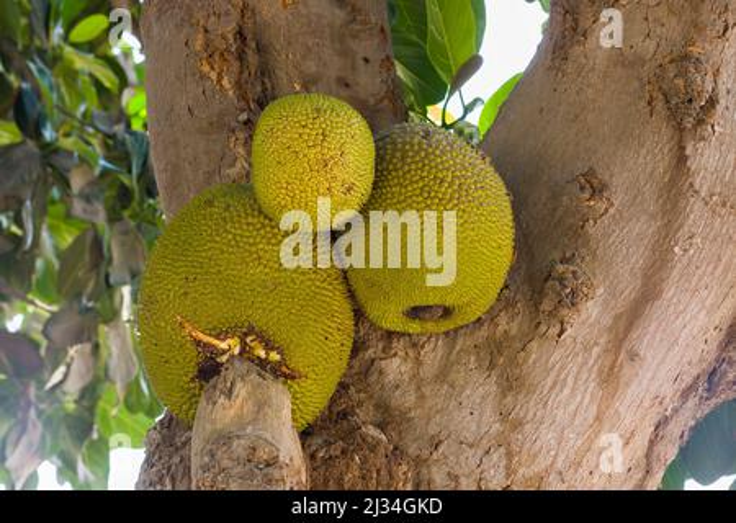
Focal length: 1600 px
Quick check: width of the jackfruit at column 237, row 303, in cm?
28cm
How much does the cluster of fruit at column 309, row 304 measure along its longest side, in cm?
52cm
